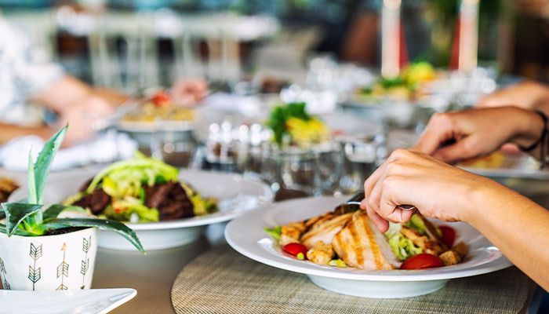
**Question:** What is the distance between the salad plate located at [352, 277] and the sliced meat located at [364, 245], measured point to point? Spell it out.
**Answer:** Seven centimetres

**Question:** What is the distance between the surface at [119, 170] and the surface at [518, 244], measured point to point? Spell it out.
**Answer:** Fifty-four centimetres

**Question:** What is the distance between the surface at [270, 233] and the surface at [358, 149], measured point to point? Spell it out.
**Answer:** Thirty-five centimetres

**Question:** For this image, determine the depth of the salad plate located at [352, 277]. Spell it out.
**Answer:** One hundred eight centimetres

